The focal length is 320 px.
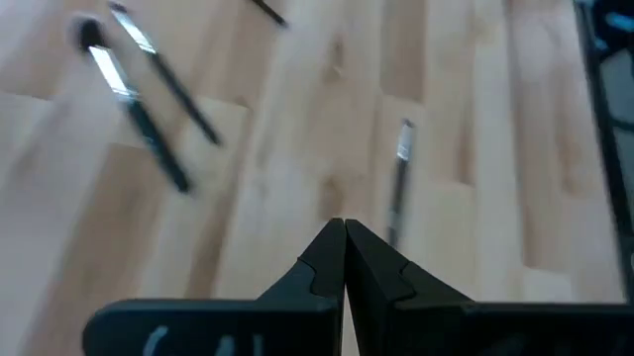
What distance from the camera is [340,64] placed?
0.871 feet

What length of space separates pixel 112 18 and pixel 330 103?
0.570ft

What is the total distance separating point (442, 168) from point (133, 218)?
0.222 m

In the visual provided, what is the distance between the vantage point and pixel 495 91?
0.292 meters

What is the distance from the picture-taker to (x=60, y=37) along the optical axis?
223 mm

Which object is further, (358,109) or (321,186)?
(358,109)

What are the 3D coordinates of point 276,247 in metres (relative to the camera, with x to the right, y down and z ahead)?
(-0.028, 0.043, 0.209)

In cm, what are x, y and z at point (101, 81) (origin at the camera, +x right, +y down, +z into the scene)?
(-15.0, -6.9, 21.9)

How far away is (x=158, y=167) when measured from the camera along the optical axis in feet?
0.685

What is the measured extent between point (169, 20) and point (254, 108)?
0.321ft

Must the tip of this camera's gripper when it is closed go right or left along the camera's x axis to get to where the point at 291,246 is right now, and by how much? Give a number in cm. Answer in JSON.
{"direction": "left", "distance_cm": 2.8}

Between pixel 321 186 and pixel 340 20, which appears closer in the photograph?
pixel 321 186

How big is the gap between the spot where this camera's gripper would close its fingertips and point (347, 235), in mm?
19

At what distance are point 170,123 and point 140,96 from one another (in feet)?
0.096

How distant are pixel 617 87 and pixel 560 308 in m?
0.418

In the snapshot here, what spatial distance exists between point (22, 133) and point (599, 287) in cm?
42.4

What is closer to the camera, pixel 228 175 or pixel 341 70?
pixel 228 175

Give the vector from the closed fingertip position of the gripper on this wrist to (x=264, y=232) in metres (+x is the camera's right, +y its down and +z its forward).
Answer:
(-0.046, 0.015, 0.100)

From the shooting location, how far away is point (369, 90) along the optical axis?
0.863ft

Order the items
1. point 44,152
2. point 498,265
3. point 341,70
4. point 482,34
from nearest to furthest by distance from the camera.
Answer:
point 44,152, point 498,265, point 341,70, point 482,34

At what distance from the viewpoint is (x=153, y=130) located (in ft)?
0.679

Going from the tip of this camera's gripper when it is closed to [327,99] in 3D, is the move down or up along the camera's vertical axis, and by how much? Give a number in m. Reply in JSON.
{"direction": "up", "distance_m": 0.083}

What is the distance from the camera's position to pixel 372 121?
255 millimetres

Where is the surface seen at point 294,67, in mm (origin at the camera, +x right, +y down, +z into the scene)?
(-20, -90, 255)

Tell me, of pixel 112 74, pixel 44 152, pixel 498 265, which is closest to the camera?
pixel 44 152

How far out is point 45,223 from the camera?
185 millimetres

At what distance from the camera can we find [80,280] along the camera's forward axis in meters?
0.180
